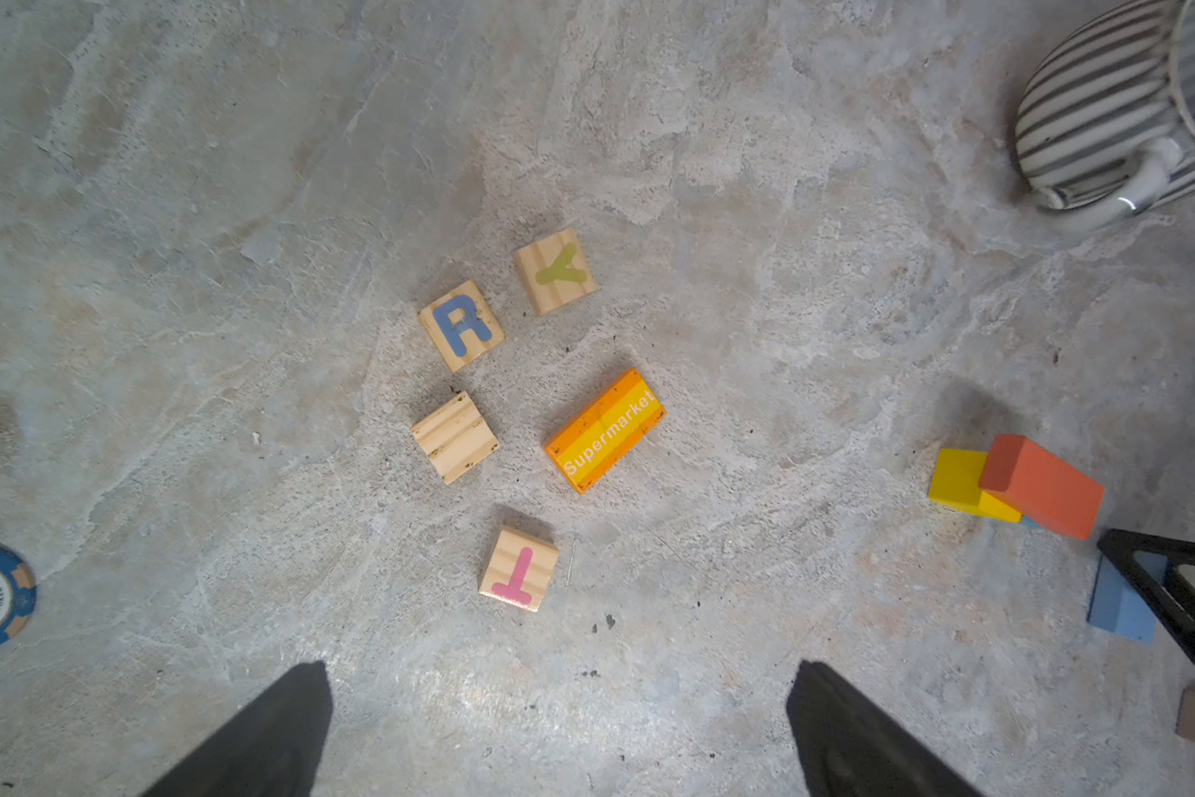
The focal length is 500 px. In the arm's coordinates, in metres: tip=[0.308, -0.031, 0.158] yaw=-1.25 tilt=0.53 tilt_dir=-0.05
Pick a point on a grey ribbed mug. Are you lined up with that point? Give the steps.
Grey ribbed mug: pixel (1101, 138)
Where the gripper would land: (491, 524)
Offset right in the image: about 0.305 m
Offset up in the image: about 0.182 m
Image right, in the arm's axes = (cos(yaw), sin(yaw)) = (cos(-1.25), sin(-1.25)) = (0.315, -0.949)
Image up, in the arm's axes = (-sin(yaw), cos(yaw)) = (0.949, 0.315)
Move = offset right * image right + offset up * image up = 0.305 * (0.315, -0.949) + 0.182 * (0.949, 0.315) = (0.269, -0.232) m
Target = tip + move = (0.308, -0.031) + (0.269, -0.232) = (0.577, -0.263) m
Distance to move = sqrt(0.269^2 + (-0.232)^2) = 0.355 m
Lined up (within 0.02 m)? 0.355 >= 0.02, so no
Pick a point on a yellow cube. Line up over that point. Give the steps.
Yellow cube: pixel (958, 493)
Where the gripper would land: (491, 524)
Offset right in the image: about 0.257 m
Offset up in the image: about 0.009 m
Image right, in the arm's axes = (cos(yaw), sin(yaw)) = (cos(-1.25), sin(-1.25)) = (0.315, -0.949)
Image up, in the arm's axes = (-sin(yaw), cos(yaw)) = (0.949, 0.315)
Move = offset right * image right + offset up * image up = 0.257 * (0.315, -0.949) + 0.009 * (0.949, 0.315) = (0.089, -0.241) m
Target = tip + move = (0.308, -0.031) + (0.089, -0.241) = (0.397, -0.272) m
Distance to move = sqrt(0.089^2 + (-0.241)^2) = 0.257 m
Already lined up (within 0.02 m)? 0.257 >= 0.02, so no
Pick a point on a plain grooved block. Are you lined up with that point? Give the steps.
Plain grooved block: pixel (1027, 477)
Where the gripper would land: (491, 524)
Offset right in the image: about 0.267 m
Offset up in the image: about 0.021 m
Image right, in the arm's axes = (cos(yaw), sin(yaw)) = (cos(-1.25), sin(-1.25)) = (0.315, -0.949)
Image up, in the arm's axes = (-sin(yaw), cos(yaw)) = (0.949, 0.315)
Move = offset right * image right + offset up * image up = 0.267 * (0.315, -0.949) + 0.021 * (0.949, 0.315) = (0.104, -0.247) m
Target = tip + move = (0.308, -0.031) + (0.104, -0.247) = (0.412, -0.278) m
Distance to move = sqrt(0.104^2 + (-0.247)^2) = 0.268 m
Lined up (within 0.02 m)? 0.268 >= 0.02, so no
